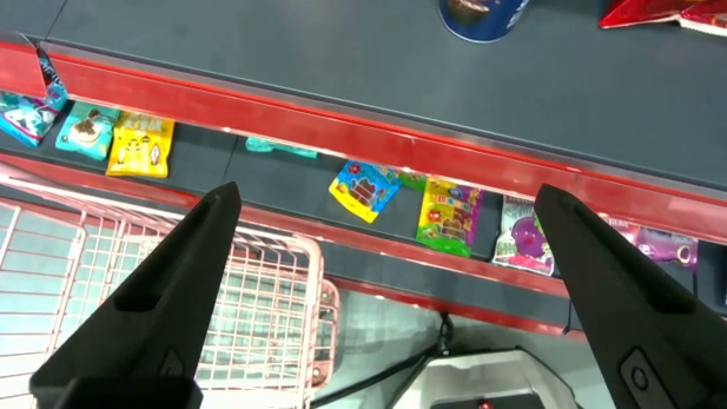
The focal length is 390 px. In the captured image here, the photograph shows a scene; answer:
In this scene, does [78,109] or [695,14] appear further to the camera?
[78,109]

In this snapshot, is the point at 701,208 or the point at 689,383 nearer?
the point at 689,383

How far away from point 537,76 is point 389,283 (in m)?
0.76

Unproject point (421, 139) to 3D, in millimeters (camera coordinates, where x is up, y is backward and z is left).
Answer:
(51, -307, -46)

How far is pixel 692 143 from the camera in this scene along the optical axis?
306mm

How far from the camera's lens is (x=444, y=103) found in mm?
309

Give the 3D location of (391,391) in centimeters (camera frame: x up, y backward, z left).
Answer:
(-52.2, -106.7, -8.0)

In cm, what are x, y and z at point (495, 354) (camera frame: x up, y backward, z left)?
(-36.7, -94.2, -32.4)

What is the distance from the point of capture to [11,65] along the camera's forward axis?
322mm

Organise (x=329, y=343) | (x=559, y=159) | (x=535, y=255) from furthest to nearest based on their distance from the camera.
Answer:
(x=329, y=343)
(x=535, y=255)
(x=559, y=159)

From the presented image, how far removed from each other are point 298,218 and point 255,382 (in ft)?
1.99

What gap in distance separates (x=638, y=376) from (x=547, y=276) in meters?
0.66

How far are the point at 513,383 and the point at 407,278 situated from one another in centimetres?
35.0

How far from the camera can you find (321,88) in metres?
0.31

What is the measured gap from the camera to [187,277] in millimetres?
91

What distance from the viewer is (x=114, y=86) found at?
0.32 m

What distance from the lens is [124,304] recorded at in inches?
3.24

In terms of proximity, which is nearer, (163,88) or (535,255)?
(163,88)

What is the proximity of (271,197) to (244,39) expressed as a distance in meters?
0.41

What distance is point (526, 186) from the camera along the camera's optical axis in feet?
1.04

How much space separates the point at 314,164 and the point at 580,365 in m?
0.96

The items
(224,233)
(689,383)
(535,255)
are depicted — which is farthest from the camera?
(535,255)

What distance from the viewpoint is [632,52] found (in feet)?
1.09
